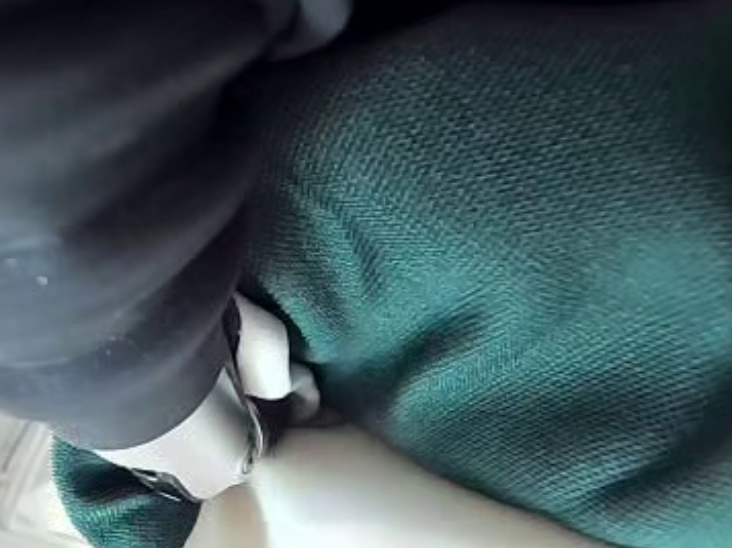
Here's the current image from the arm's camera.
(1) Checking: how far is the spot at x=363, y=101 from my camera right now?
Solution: Around 7.4 cm
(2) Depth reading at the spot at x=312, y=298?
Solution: Around 8.0 cm
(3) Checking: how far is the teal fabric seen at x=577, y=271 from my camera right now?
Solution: Around 7.5 cm
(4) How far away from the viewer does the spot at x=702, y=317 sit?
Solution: Around 7.9 cm
